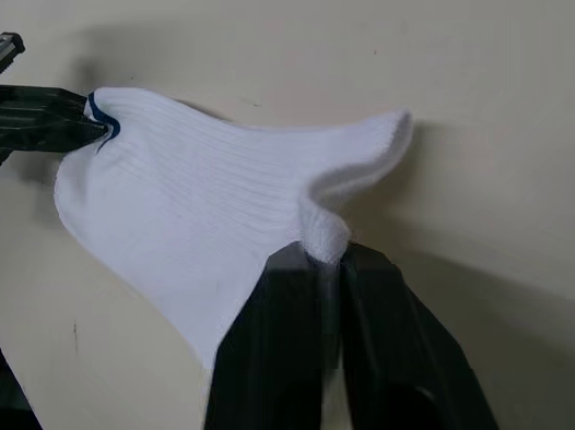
Point [331, 270] is less than 4 centimetres from camera, true?
Answer: No.
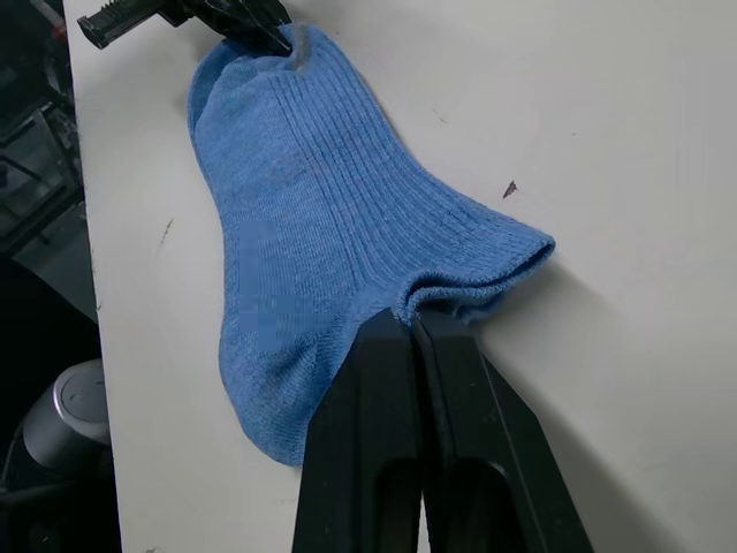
Point [666, 349] is less than 15 centimetres from camera, true?
Answer: Yes.
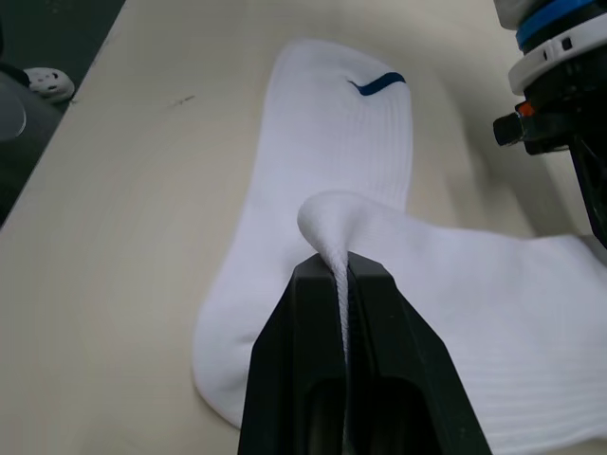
Point [256, 169] is less than 7 centimetres from camera, true?
Answer: No.
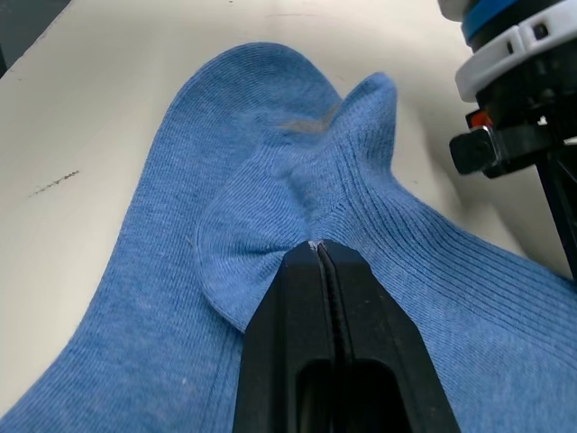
Point [362, 308] is less than 3 centimetres from camera, true?
Answer: No.
